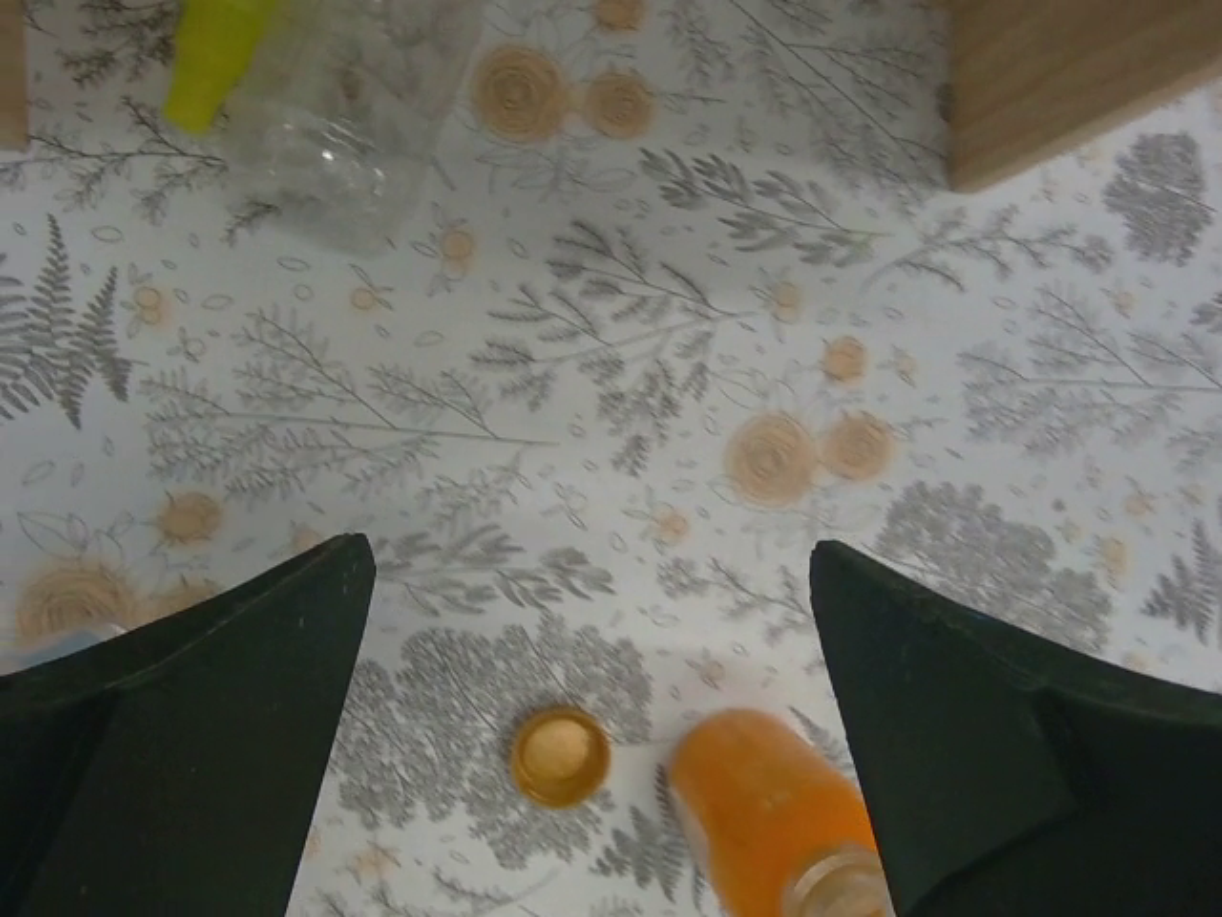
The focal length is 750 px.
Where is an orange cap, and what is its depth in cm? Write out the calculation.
Pixel: (562, 749)
Edge pixels: (524, 793), (595, 722)
Size in pixels = √((595 − 524)² + (793 − 722)²) = 100 px
Physical size ≈ 4.0 cm
Distance = focal length × physical size / size in pixels = 750 × 4.0 / 100 = 30.0 cm
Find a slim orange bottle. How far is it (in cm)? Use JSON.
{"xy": [778, 831], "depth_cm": 23.9}
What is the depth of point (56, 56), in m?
0.271
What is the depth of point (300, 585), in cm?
11.6
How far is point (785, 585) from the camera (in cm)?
32.4
